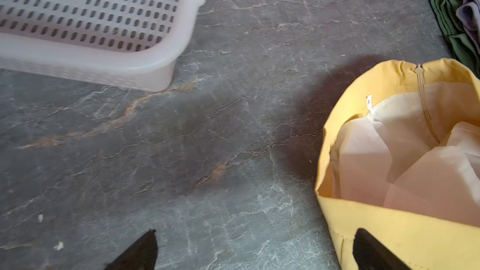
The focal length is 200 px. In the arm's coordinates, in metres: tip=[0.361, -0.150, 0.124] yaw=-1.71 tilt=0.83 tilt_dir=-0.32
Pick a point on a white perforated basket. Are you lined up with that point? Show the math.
White perforated basket: pixel (92, 18)
Spot straight below the gripper: (234, 220)
Gap right in the image ≈ -0.172 m
Gap up in the image ≈ 0.204 m
Image right, in the arm's axes = (cos(yaw), sin(yaw)) = (cos(-1.71), sin(-1.71)) = (-0.139, -0.990)
Image up, in the arm's axes = (-sin(yaw), cos(yaw)) = (0.990, -0.139)
Move = gap right × image right + gap up × image up = -0.172 × (-0.139, -0.990) + 0.204 × (0.990, -0.139) = (0.226, 0.142) m
Goal = tip + move = (0.361, -0.150) + (0.226, 0.142) = (0.587, -0.008) m
Length of the move = √(0.226² + 0.142²) = 0.267 m
Lined up (within 0.02 m)? 0.267 ≥ 0.02, so no
